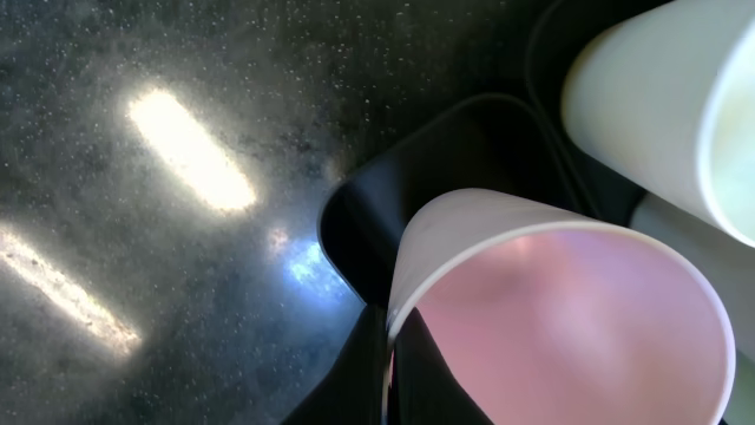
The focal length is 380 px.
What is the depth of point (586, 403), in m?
0.123
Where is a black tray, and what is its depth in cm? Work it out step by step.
Position in the image: (484, 148)
Edge pixels: (325, 253), (552, 143)
Size in the image = sqrt((552 - 325)^2 + (253 - 143)^2) = 252 px
Physical size: about 11.8 cm
Depth = focal length * physical size / size in the image = 380 * 11.8 / 252 = 17.8 cm
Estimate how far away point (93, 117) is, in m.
0.156
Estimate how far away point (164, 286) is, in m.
0.180
